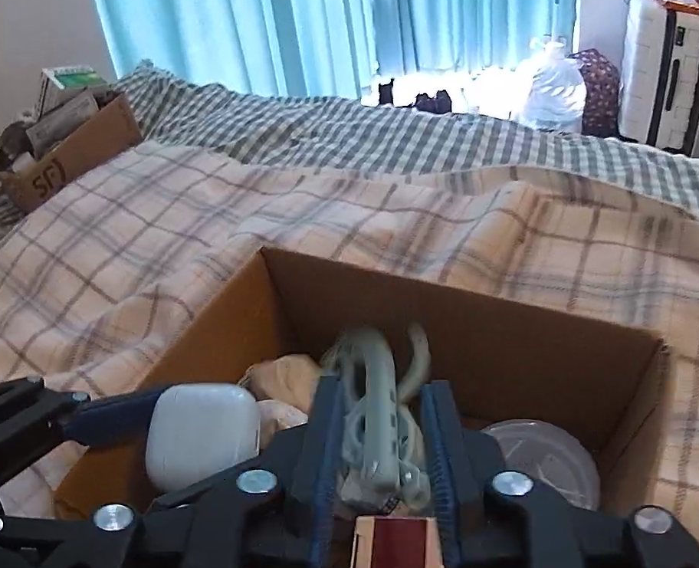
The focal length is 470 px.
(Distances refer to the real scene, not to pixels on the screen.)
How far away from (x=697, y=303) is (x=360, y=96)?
1952 mm

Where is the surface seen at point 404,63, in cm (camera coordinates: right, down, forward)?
(26.8, -112.8, 222.4)

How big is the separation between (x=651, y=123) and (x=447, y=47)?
109.9 centimetres

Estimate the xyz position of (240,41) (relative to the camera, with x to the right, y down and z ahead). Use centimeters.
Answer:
(-32.0, -68.2, 119.3)

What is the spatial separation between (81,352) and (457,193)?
0.341 metres

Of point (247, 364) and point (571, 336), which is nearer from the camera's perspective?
point (571, 336)

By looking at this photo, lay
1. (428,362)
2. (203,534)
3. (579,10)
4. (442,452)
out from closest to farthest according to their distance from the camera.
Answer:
(203,534), (442,452), (428,362), (579,10)

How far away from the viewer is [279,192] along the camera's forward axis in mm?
472

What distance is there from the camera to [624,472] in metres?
0.164

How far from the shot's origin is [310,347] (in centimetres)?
30.6

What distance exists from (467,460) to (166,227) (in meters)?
0.408

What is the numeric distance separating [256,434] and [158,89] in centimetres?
70.7

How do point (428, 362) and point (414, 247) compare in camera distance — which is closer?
point (428, 362)

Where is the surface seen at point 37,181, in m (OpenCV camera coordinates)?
(-0.420, -0.132, 0.521)

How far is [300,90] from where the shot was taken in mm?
1631

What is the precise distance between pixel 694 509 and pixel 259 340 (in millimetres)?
273

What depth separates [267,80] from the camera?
1.416 metres

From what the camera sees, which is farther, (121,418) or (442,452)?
(121,418)

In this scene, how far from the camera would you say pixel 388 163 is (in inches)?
18.65

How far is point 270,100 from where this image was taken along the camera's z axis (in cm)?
63.1

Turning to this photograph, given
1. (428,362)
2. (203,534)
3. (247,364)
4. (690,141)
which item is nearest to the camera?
(203,534)

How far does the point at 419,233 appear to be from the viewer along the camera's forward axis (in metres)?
0.382

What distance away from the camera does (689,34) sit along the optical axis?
1.181 metres
